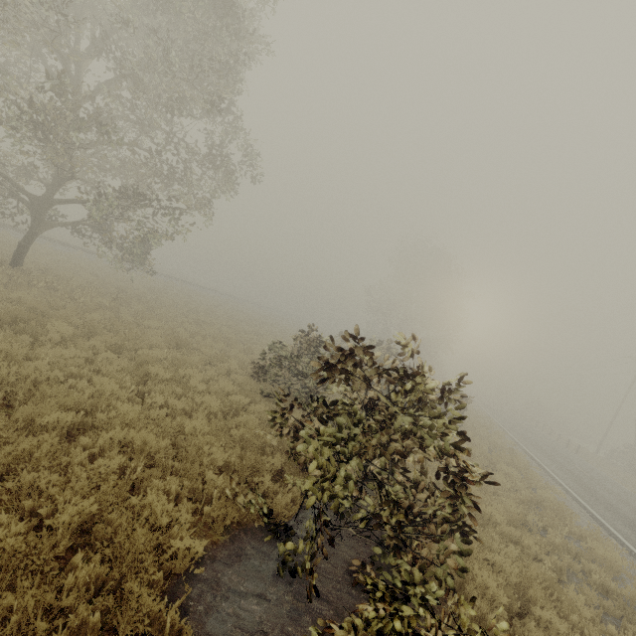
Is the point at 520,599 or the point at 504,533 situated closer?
the point at 520,599

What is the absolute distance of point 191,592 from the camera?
12.9 ft

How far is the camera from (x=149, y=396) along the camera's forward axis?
7.82 metres

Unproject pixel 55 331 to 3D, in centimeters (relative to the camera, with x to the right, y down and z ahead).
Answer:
(-743, 38, 899)

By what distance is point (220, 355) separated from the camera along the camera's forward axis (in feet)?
46.1

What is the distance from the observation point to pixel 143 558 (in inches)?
140

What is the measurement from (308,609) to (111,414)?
465cm

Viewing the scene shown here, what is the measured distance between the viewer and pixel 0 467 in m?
4.25

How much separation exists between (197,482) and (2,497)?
2487 millimetres

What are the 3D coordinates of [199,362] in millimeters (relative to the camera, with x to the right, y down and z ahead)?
(-4268, 1589, 11430)

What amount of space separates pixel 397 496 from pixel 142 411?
5.71 m

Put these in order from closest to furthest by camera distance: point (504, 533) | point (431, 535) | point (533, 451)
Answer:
point (431, 535)
point (504, 533)
point (533, 451)

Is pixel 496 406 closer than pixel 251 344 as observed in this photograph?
No

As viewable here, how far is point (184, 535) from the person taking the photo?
4.30 m

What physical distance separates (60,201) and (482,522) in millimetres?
19902

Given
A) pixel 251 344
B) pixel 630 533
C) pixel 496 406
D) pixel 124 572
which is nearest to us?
pixel 124 572

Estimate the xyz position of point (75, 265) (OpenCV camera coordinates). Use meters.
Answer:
(-16.14, -3.47, 21.12)

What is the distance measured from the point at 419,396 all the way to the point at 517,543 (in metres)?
6.29

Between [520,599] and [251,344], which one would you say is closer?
[520,599]

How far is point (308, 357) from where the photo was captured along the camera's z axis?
12.3 metres
